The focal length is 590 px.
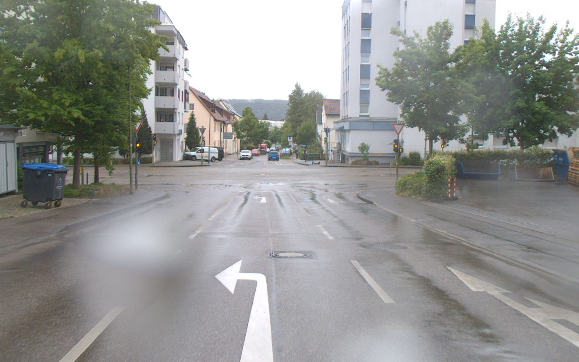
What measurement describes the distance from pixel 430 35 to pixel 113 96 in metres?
16.4

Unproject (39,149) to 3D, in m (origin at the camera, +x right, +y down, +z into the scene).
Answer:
(-14.09, -1.71, 33.30)

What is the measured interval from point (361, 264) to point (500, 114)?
30.6 metres

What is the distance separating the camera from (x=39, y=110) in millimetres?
21436

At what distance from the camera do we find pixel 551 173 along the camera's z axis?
30.9 m

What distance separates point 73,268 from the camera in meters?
8.55

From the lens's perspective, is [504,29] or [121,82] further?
[504,29]

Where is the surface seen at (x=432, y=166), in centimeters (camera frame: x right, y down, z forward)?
(576, -54, 2398)

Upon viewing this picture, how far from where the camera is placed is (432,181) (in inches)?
944

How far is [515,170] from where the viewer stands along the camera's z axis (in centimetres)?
3185

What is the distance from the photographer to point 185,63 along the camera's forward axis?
3088 inches

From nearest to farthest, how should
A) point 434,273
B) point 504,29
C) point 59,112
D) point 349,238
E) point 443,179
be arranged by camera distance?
point 434,273 < point 349,238 < point 59,112 < point 443,179 < point 504,29

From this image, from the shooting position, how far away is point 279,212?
737 inches

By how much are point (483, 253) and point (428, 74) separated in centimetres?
2041

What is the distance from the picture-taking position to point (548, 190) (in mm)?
25294

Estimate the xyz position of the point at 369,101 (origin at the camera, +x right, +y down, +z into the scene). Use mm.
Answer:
(9251, -8708, 68311)

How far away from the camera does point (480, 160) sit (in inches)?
1357

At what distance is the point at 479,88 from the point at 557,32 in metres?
5.76

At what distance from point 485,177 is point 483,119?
819 centimetres

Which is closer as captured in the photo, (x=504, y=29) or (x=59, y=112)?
(x=59, y=112)

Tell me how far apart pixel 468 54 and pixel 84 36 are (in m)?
19.6

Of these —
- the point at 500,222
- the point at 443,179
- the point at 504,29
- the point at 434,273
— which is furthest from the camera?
the point at 504,29

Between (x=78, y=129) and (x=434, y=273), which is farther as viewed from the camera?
(x=78, y=129)
